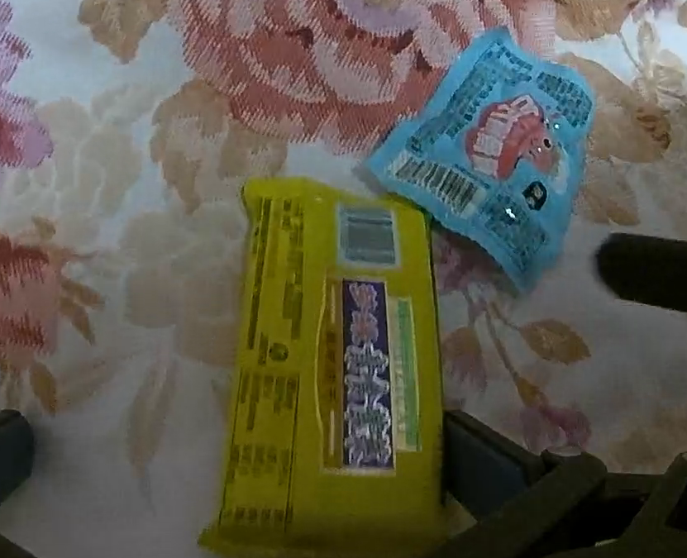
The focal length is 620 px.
**delta depth the spot at (401, 167) vs the spot at (469, 389) (meters)?**
0.026 metres

**Where along the depth axis is the spot at (5, 372), counting from the camera (meters)?**
0.139 metres

**What is the depth value of the spot at (631, 131) (meters)?**
0.231 metres

**Length of the straight line joining the spot at (469, 389) and the spot at (631, 131) (meters)?**
0.141 metres

**distance camera the spot at (137, 16)
Give it in meters.**
0.172 metres

**What is the depth value of the spot at (598, 445) (meters)?**
0.162 metres

